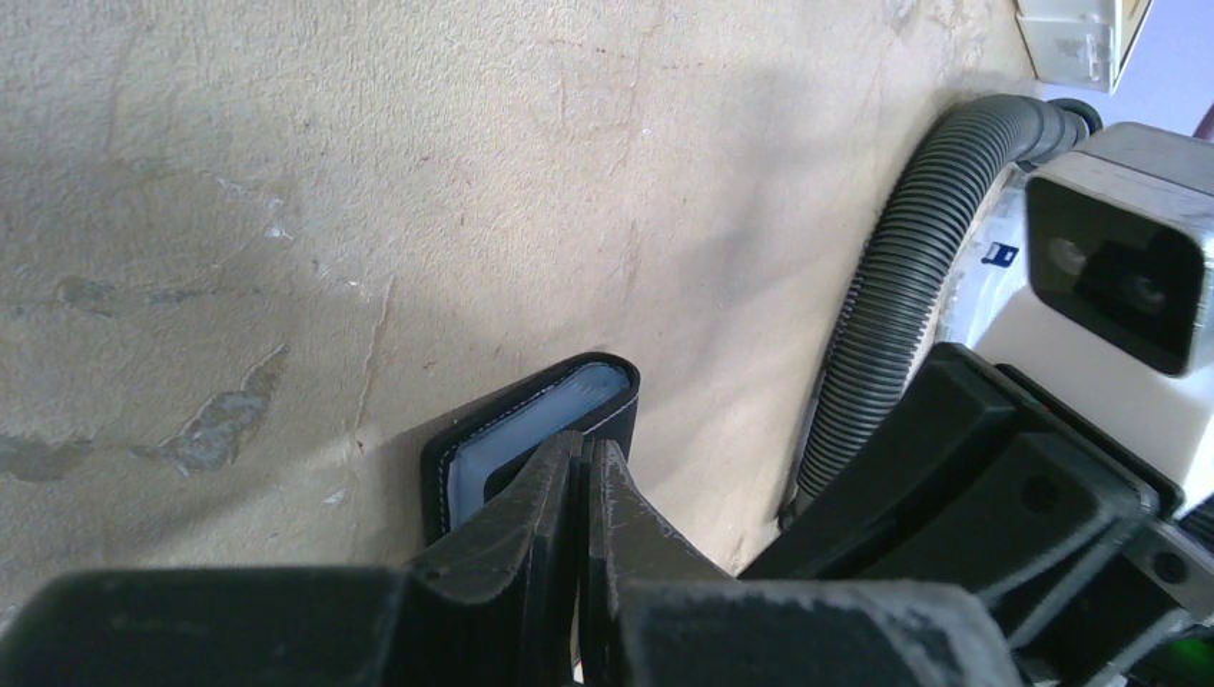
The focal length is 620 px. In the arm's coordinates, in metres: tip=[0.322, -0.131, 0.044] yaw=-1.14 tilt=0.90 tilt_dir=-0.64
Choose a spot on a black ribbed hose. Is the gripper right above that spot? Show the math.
Black ribbed hose: pixel (1005, 129)
Spot straight below the gripper: (499, 400)
Error right in the picture ≈ 0.369 m
Error up in the picture ≈ 0.045 m
Picture right, in the arm's axes = (cos(yaw), sin(yaw)) = (cos(-1.14), sin(-1.14)) = (0.418, -0.909)
Picture up, in the arm's axes = (-sin(yaw), cos(yaw)) = (0.909, 0.418)
Move = error right × picture right + error up × picture up = 0.369 × (0.418, -0.909) + 0.045 × (0.909, 0.418) = (0.195, -0.317) m
Target = tip + move = (0.322, -0.131) + (0.195, -0.317) = (0.517, -0.448) m
Length of the move = √(0.195² + (-0.317)²) = 0.372 m
Lined up (within 0.02 m)? 0.372 ≥ 0.02, so no
